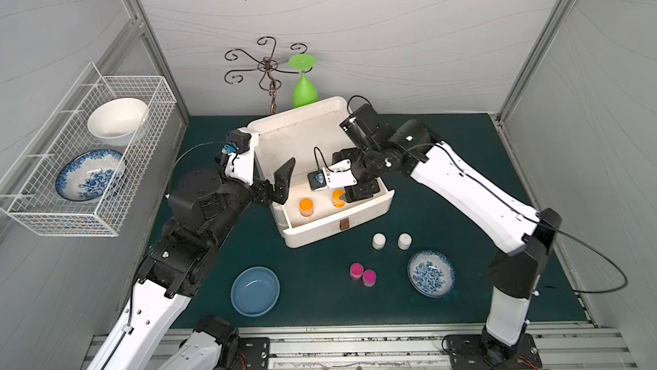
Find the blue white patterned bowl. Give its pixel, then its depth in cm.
(432, 275), 86.0 cm
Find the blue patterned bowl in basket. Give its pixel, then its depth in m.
(84, 177), 0.655 m
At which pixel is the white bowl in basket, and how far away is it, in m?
(113, 121), 0.734 m
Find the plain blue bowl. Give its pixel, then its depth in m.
(257, 289), 0.806 m
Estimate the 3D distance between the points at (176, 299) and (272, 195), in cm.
21.6
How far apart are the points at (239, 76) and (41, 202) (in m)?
0.483
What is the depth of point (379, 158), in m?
0.541
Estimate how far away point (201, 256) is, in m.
0.470
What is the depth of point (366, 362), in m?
0.739
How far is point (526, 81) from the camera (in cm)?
113.1
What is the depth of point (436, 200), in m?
0.528
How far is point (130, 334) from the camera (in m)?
0.415
